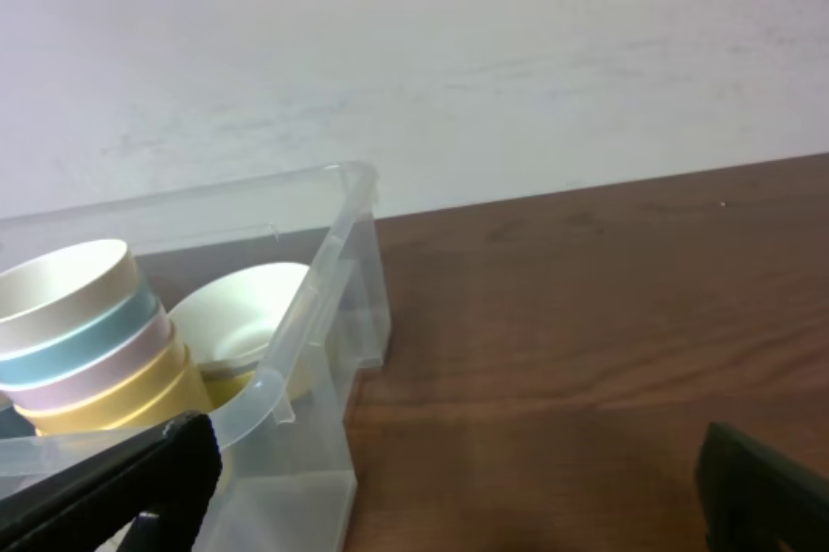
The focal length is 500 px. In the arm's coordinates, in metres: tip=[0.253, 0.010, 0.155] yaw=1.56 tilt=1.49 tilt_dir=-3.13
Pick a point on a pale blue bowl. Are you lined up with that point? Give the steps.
Pale blue bowl: pixel (30, 365)
Going straight down, the gripper lands: below the picture
Offset right in the picture: about -0.175 m
Offset up in the picture: about 0.088 m
Picture right, in the arm's axes = (cos(yaw), sin(yaw)) = (cos(1.56), sin(1.56)) = (0.011, 1.000)
Picture up, in the arm's axes = (-sin(yaw), cos(yaw)) = (-1.000, 0.011)
Move = offset right * picture right + offset up * picture up = -0.175 * (0.011, 1.000) + 0.088 * (-1.000, 0.011) = (-0.090, -0.174) m
Target = tip + move = (0.253, 0.010) + (-0.090, -0.174) = (0.163, -0.164) m
Distance to move = sqrt((-0.090)^2 + (-0.174)^2) = 0.196 m
Lined up (within 0.02 m)? 0.196 >= 0.02, so no
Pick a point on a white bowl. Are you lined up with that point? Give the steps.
White bowl: pixel (78, 296)
Going straight down, the gripper lands: below the picture
Offset right in the picture: about -0.156 m
Offset up in the picture: about 0.107 m
Picture right, in the arm's axes = (cos(yaw), sin(yaw)) = (cos(1.56), sin(1.56)) = (0.011, 1.000)
Picture up, in the arm's axes = (-sin(yaw), cos(yaw)) = (-1.000, 0.011)
Move = offset right * picture right + offset up * picture up = -0.156 * (0.011, 1.000) + 0.107 * (-1.000, 0.011) = (-0.109, -0.155) m
Target = tip + move = (0.253, 0.010) + (-0.109, -0.155) = (0.144, -0.145) m
Distance to move = sqrt((-0.109)^2 + (-0.155)^2) = 0.189 m
Lined up (within 0.02 m)? 0.189 >= 0.02, so no
